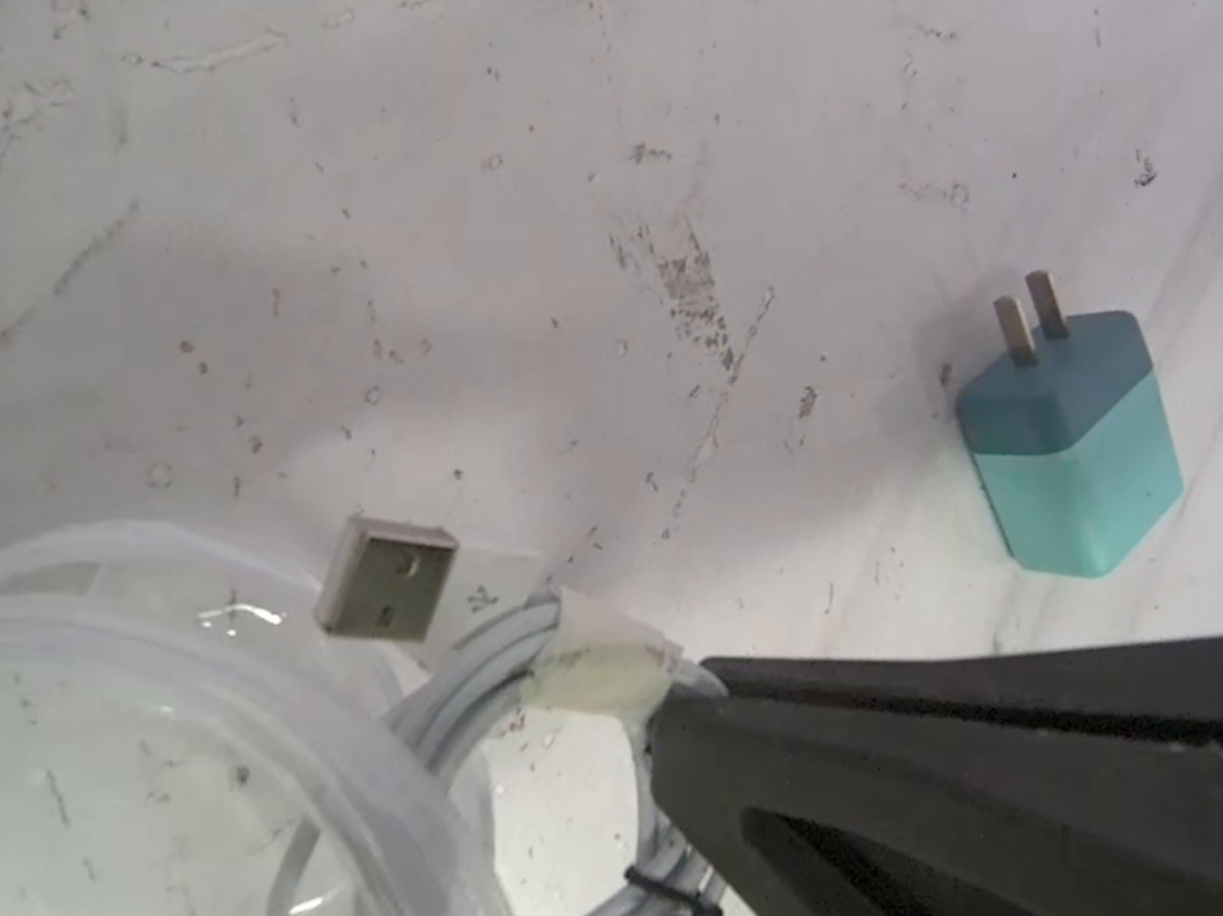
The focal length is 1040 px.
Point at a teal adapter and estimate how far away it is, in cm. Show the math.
Position in the image: (1061, 417)
Edge pixels: (970, 454), (1159, 396)
Apparent span = √((1159 - 970)² + (454 - 396)²) = 198 px
Physical span ≈ 4.4 cm
Depth = focal length · physical span / apparent span = 1040 · 4.4 / 198 = 23.1 cm
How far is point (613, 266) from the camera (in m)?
0.20
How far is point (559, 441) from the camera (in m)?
0.19
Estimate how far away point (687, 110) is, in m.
0.21
